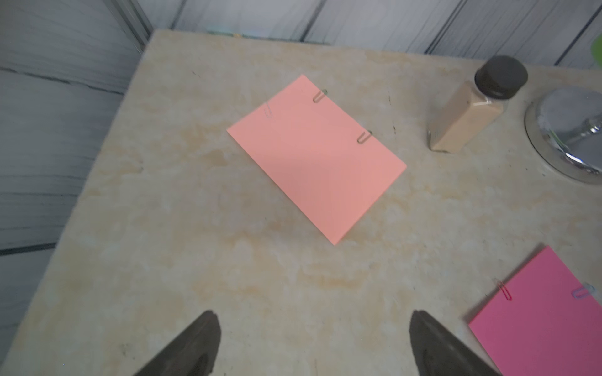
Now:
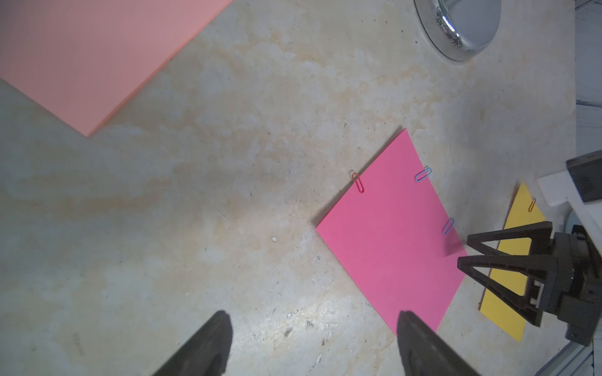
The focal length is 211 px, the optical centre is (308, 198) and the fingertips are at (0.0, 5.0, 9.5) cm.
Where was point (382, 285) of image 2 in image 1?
out of view
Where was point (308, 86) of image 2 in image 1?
[450, 214]
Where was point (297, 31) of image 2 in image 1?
[440, 182]
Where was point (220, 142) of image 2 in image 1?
[395, 250]
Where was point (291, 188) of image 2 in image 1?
[443, 287]
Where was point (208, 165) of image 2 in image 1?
[388, 265]
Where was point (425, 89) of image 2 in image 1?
[564, 210]
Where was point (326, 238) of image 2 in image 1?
[478, 336]
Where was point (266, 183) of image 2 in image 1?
[424, 280]
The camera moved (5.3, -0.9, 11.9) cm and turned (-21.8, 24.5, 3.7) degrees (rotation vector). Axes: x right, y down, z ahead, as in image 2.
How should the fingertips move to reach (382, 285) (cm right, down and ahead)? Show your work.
Match in image 1: out of view, so can't triangulate
Depth by eye ≈ 22.0 cm
Right of the camera ≈ 7.8 cm
Down from the camera ≈ 8.4 cm
Offset = (right, down, depth) - fingertips = (7.8, 8.4, 22.0) - (0.0, 5.0, 9.5) = (7.8, 3.4, 12.5) cm
Between the fingers? no
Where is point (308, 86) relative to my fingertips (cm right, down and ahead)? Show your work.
Match in image 1: (450, 214)
Lens distortion: small, but non-square pixels can throw off triangulation
Depth by eye ≈ 18.2 cm
Right of the camera ≈ 0.0 cm
Down from the camera ≈ -9.2 cm
Offset = (right, down, depth) - fingertips = (0.0, -9.2, 18.2) - (0.0, 5.0, 9.5) = (0.0, -14.2, 8.7) cm
Between the fingers? no
